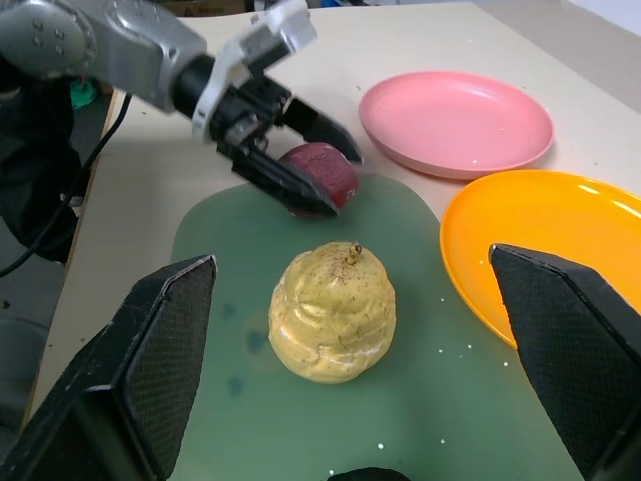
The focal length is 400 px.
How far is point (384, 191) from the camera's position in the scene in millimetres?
348

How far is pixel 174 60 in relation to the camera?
254 millimetres

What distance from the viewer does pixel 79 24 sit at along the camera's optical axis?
23.6 centimetres

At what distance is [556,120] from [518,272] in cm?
44.5

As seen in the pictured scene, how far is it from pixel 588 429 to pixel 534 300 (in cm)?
2.5

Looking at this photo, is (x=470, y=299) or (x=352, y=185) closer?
(x=470, y=299)

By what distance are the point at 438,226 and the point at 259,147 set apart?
153 millimetres

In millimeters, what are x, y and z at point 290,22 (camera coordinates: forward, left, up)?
(235, 15, 130)

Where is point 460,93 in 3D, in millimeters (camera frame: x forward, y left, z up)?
(466, -172, 173)

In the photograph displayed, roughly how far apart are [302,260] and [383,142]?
0.207 m

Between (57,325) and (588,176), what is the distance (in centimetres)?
45.8

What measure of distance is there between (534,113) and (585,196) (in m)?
0.129

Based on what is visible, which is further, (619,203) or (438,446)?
(619,203)

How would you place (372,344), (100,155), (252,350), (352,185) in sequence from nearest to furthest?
(372,344), (252,350), (352,185), (100,155)

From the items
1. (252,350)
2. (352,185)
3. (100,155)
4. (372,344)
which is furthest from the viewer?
(100,155)

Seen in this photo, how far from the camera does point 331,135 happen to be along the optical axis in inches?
13.16

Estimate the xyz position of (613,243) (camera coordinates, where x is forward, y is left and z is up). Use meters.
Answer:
(0.303, -0.231, -0.003)

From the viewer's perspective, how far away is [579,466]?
0.068 meters

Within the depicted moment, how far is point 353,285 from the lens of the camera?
19.0cm

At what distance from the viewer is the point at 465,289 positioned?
0.260 meters

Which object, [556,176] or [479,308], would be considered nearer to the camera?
[479,308]

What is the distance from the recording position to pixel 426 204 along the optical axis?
1.112 ft

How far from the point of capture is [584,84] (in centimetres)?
50.5
